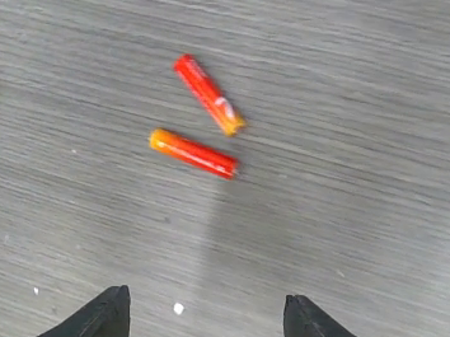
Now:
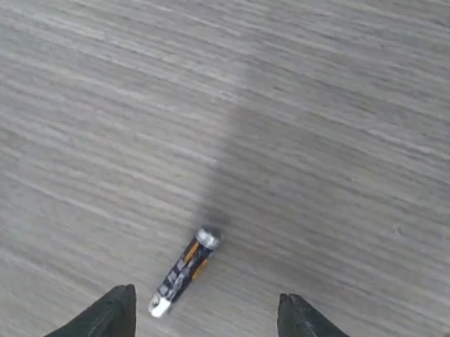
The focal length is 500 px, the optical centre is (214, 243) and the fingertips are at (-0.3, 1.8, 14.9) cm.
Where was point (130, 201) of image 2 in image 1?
out of view
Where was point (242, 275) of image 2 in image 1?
[11, 109]
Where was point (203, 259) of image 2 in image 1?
out of view
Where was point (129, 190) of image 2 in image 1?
out of view
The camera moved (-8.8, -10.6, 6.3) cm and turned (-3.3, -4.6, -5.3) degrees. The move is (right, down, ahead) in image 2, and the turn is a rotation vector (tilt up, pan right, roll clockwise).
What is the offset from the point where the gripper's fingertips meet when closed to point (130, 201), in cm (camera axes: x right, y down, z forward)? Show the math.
In image 1: out of view, so can't triangulate
Depth: about 20.6 cm
Right of the camera = (x - centre x) * depth / focal length = (130 - 214) * 20.6 / 500 = -3.5 cm
Down from the camera = (y - centre y) * depth / focal length = (201 - 243) * 20.6 / 500 = -1.7 cm
From the fingertips = (right, down, depth) - fingertips = (-3.5, -1.7, 20.6) - (-0.3, 1.8, 14.9) = (-3.2, -3.5, 5.7) cm
Between the fingers? no
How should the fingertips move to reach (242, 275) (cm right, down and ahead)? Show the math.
In image 1: (11, 109)
Lens distortion: small
With the camera's turn undone = (11, 109) rotated by (3.3, 4.6, 5.3) degrees = (67, 66)
Disparity in y = 66 - 275 = -209 px
Pixels from centre = 66 - 243 = -177 px
Depth = (focal length * move down - pixels from centre * move ahead) / disparity = (500 * (-10.6) - (-177) * 6.3) / (-209) = (-5300 - (-1115.1)) / (-209) = -4184.9 / (-209) = 20.0 cm
Right of the camera = (x - centre x) * depth / focal length = (242 - 214) * 20.0 / 500 = 1.1 cm
Down from the camera = (y - centre y) * depth / focal length = (275 - 243) * 20.0 / 500 = 1.3 cm
From the fingertips = (right, down, depth) - fingertips = (1.1, 1.3, 20.0) - (-0.3, 1.8, 14.9) = (1.4, -0.5, 5.1) cm
Between the fingers? no
